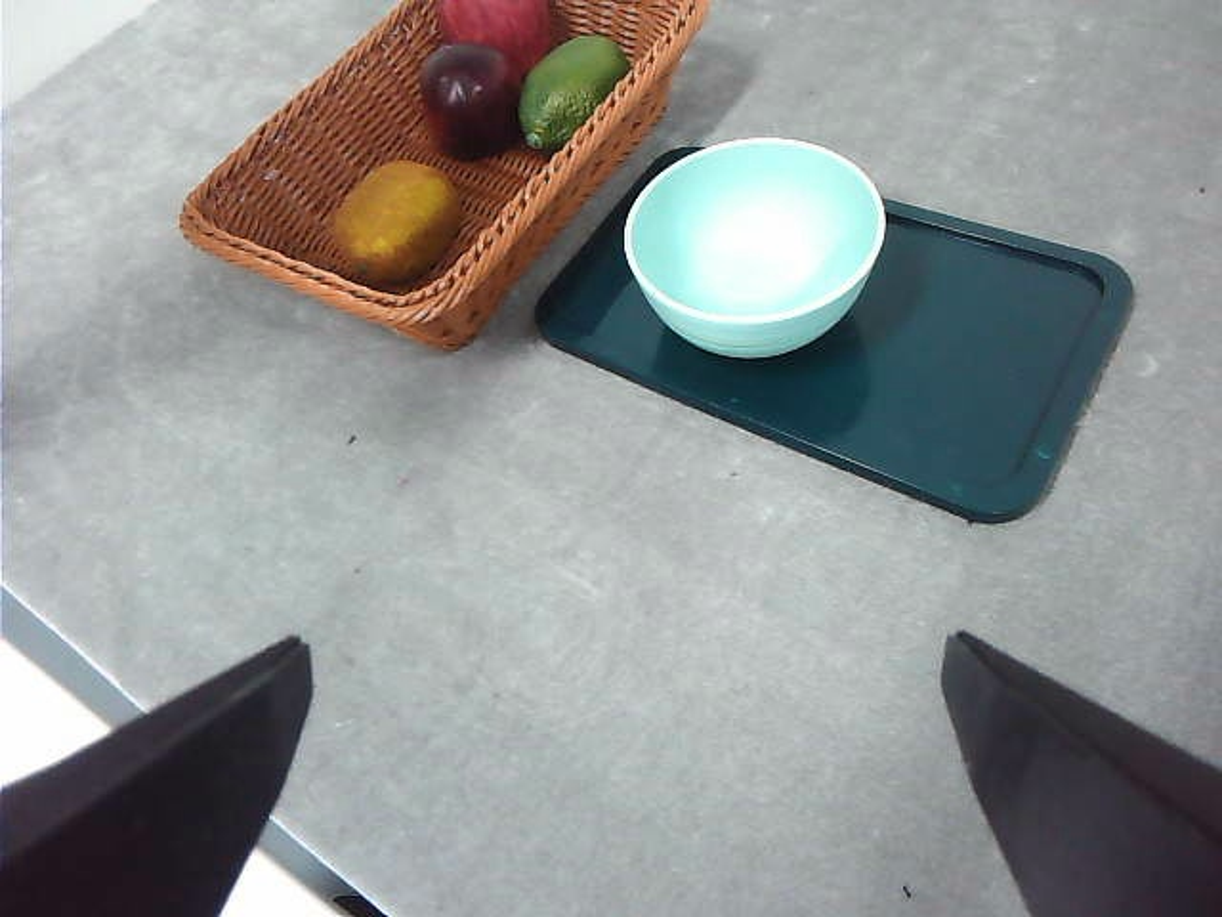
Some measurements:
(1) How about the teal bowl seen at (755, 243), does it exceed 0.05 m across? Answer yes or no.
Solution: yes
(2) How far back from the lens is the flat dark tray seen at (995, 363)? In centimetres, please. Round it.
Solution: 40 cm
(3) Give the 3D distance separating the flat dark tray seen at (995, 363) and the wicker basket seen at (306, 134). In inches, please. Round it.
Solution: 16 in
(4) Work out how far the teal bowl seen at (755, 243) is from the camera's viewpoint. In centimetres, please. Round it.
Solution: 45 cm
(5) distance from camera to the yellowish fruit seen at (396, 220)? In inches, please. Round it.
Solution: 18 in
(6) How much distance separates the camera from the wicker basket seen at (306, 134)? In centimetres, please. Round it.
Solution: 51 cm
